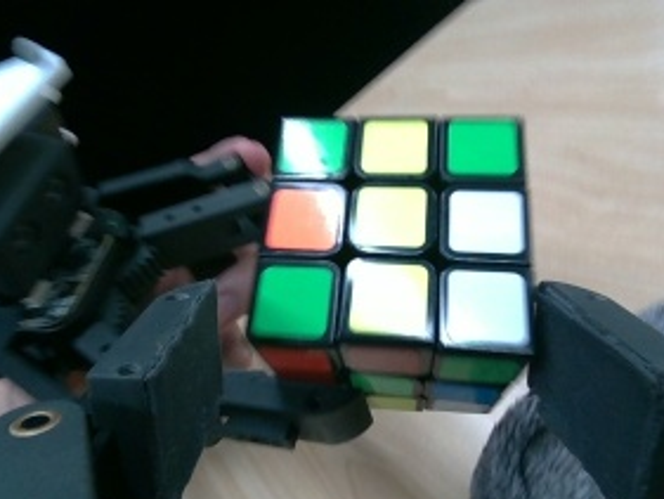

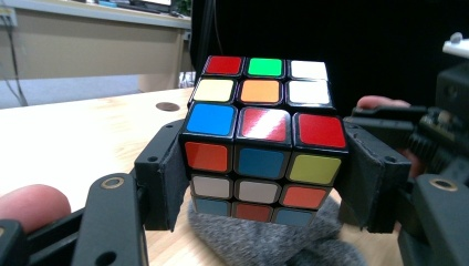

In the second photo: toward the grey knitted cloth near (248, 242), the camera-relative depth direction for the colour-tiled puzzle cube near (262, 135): farther
